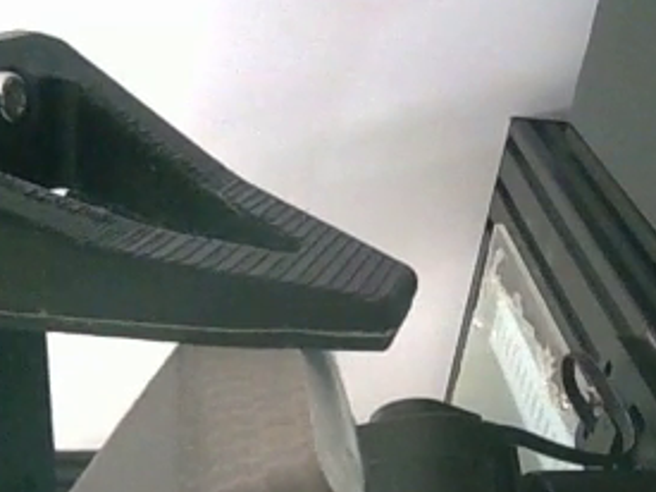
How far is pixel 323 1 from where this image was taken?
548 mm

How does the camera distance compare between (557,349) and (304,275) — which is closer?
(304,275)

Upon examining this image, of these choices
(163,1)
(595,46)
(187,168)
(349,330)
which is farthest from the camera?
(163,1)

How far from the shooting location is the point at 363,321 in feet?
0.358

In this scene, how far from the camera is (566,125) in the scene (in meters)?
0.560

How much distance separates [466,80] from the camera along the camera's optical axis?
581 mm

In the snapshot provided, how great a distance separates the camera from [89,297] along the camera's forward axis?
0.349 ft

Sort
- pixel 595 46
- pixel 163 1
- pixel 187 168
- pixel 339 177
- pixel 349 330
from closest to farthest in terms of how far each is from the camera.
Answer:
pixel 349 330
pixel 187 168
pixel 595 46
pixel 163 1
pixel 339 177

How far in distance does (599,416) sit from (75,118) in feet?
1.090

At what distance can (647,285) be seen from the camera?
0.410m

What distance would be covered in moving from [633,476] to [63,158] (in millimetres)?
267

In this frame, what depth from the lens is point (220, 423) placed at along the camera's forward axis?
0.093m

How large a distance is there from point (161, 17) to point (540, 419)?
1.018 ft

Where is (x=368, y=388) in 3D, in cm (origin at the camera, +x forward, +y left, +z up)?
(70.7, -3.1, -10.9)

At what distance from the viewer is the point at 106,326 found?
0.352 feet

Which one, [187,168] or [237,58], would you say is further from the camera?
[237,58]

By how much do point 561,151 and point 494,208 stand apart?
9.1 centimetres

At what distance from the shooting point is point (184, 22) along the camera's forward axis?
54.9 cm

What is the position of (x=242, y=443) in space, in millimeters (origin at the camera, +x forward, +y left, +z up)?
(90, 8, -19)

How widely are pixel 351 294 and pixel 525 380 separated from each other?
1.464 feet

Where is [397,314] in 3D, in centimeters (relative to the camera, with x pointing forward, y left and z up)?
(11.0, -0.8, -0.8)

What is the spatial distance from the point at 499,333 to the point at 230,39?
241 millimetres

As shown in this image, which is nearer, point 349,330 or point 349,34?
point 349,330
